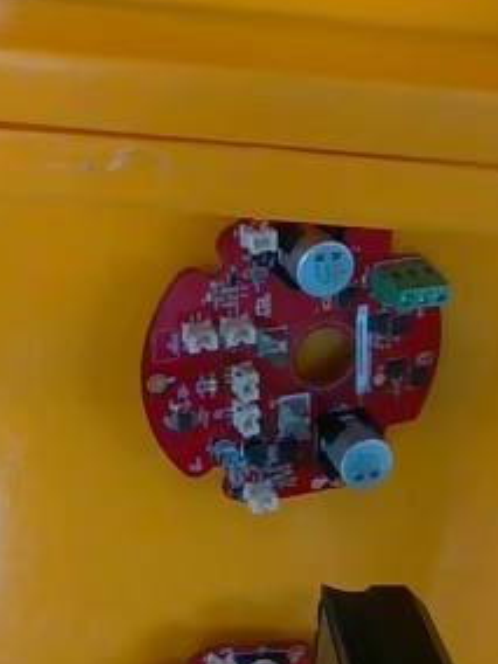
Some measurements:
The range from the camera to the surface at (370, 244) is 10 inches.
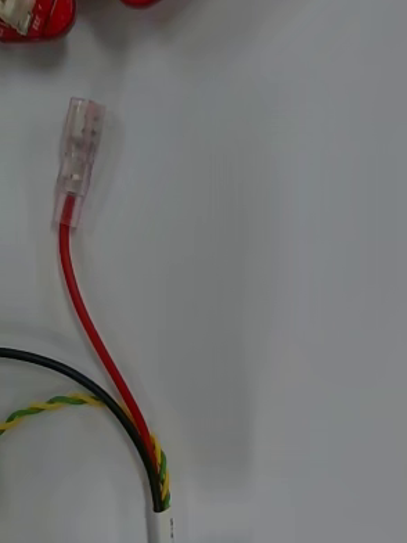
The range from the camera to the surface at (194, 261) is 4 inches.
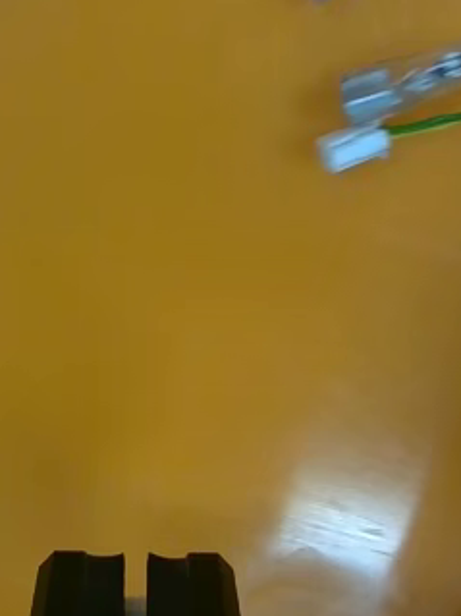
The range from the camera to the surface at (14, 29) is 4 inches.
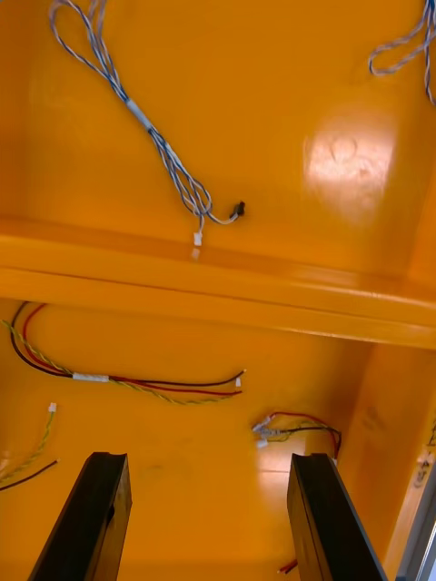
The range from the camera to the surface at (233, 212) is 9 inches.
